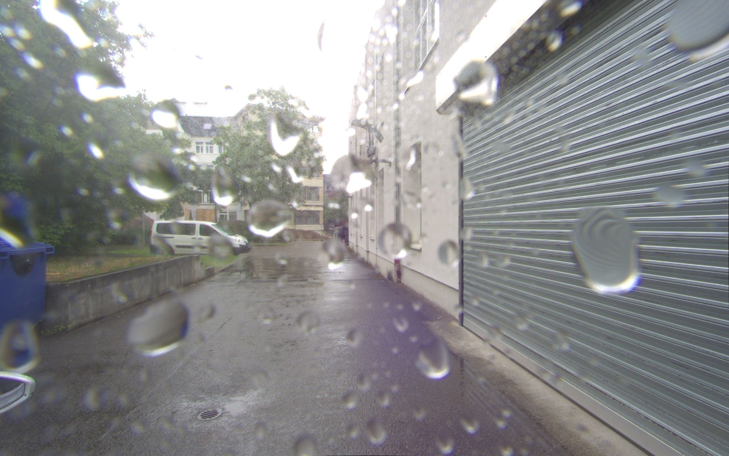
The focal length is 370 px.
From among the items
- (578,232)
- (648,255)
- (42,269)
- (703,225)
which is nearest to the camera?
(703,225)

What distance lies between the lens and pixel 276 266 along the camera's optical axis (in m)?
15.6

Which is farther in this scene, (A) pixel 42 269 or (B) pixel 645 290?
(A) pixel 42 269

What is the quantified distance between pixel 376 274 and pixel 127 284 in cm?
717

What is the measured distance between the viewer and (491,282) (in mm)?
4786

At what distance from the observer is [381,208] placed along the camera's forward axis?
42.6 feet

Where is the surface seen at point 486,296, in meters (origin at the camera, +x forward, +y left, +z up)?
(4.91, -1.60, -0.79)

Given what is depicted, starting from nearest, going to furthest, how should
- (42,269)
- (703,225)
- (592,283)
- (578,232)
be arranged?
(703,225), (592,283), (578,232), (42,269)

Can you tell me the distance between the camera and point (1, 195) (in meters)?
8.92

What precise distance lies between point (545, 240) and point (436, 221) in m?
3.40

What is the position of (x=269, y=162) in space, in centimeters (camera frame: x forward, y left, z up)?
(3373, 869, 626)

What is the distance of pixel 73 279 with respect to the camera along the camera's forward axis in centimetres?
562

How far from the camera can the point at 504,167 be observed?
14.4 ft

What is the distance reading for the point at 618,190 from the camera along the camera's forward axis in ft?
9.06

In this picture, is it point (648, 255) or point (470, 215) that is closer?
point (648, 255)

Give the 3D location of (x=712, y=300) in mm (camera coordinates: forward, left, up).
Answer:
(2124, -1980, -359)

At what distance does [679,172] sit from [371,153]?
8.49m

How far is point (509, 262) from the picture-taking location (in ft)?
14.3

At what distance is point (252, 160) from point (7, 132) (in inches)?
1393

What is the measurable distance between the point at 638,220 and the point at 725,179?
2.00 feet

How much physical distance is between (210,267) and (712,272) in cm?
1365

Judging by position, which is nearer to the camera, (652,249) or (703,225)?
(703,225)

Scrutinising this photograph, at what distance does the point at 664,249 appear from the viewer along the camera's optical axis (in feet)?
7.95
